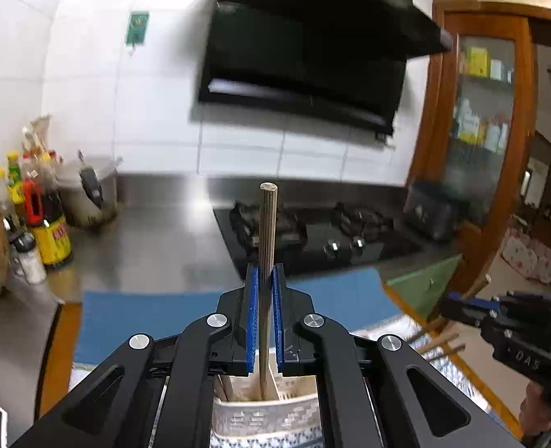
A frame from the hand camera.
What's the distance to the point at (x=415, y=217) from the camera position? I need it in cm. about 104.4 cm
I want to know how far the point at (x=190, y=287) is from the camera. I need it in cm. about 53.8 cm
what is distance of the point at (x=430, y=28) to the camera
I need it in cm. about 59.1 cm
Distance of the point at (x=457, y=202) from camera < 70 cm? Answer yes or no. no
What depth does the camera see the point at (x=319, y=124) at? I need it in cm. about 99.5 cm
The point at (x=297, y=40) is less than 200 cm from camera, true? Answer yes or no. yes
